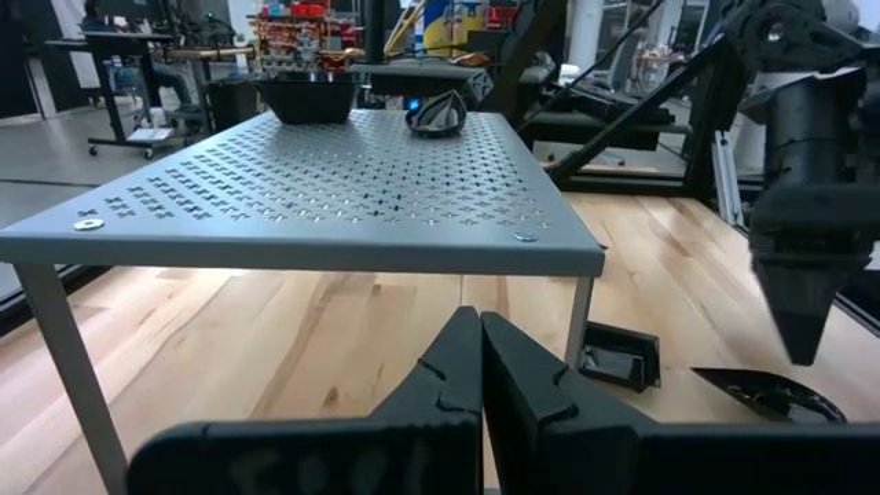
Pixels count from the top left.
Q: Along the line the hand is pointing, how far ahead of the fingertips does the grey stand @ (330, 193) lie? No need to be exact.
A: 11 cm.
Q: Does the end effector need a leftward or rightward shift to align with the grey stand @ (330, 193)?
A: Left.
